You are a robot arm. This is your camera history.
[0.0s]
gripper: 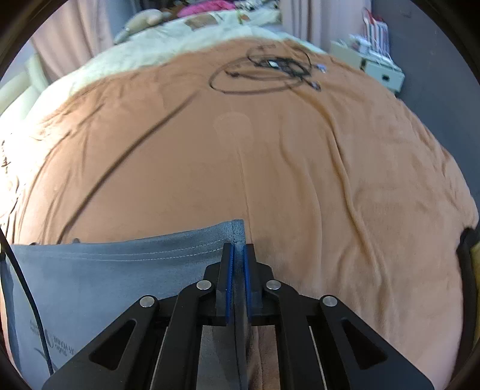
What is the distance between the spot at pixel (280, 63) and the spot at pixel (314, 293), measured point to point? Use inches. around 19.7 inches
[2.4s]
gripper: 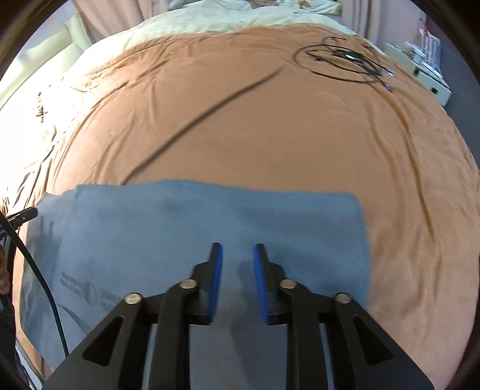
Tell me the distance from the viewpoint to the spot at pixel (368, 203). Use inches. around 6.4 inches
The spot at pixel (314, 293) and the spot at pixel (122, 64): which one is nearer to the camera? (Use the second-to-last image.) the spot at pixel (314, 293)
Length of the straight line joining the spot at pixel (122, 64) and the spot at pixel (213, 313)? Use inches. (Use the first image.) around 31.9 inches
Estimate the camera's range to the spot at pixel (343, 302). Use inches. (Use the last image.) around 2.5 inches
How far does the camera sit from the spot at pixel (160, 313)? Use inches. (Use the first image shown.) around 2.6 inches
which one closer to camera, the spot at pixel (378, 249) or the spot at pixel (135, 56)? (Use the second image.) the spot at pixel (378, 249)
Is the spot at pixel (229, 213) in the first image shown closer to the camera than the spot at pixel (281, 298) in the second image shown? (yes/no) no
